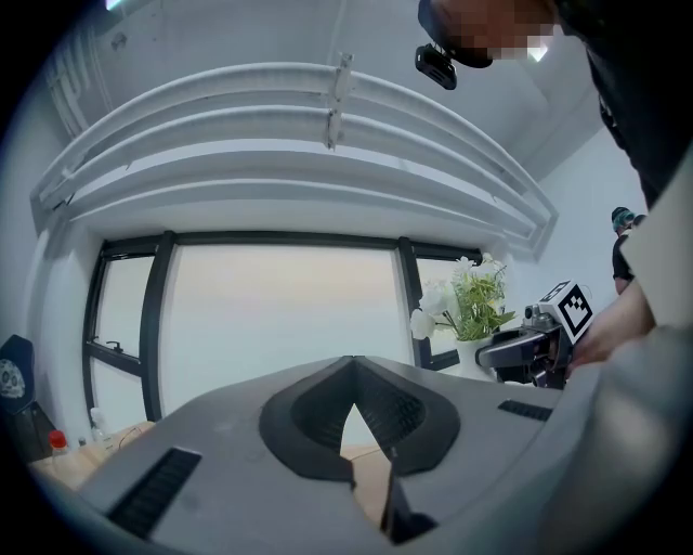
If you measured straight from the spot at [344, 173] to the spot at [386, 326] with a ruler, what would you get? 94.0 cm
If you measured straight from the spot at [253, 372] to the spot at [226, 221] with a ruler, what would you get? 83.7 cm
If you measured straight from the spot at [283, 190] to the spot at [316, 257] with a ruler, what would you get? 43.4 cm
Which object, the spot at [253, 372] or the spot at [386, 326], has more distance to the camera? the spot at [386, 326]
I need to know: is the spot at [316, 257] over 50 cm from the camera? yes
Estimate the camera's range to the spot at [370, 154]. 78.7 cm
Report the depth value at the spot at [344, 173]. 84.8 cm
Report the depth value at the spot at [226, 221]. 78.4 cm
